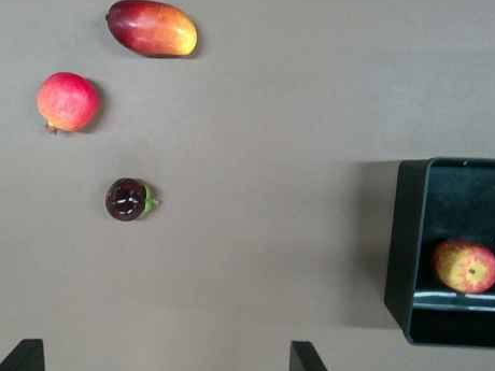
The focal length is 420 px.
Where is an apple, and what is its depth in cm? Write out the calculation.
Position in the image: (466, 267)
Opposite edges: (457, 290), (473, 243)
Size in pixels = sqrt((473 - 457)^2 + (290 - 243)^2) = 50 px
Physical size: about 6.6 cm
Distance from the camera = focal length * physical size / size in pixels = 420 * 6.6 / 50 = 55.4 cm
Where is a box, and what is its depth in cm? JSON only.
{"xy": [405, 255], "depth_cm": 55.2}
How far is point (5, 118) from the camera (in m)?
0.621
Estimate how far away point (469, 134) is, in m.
0.579
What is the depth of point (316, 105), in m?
0.587
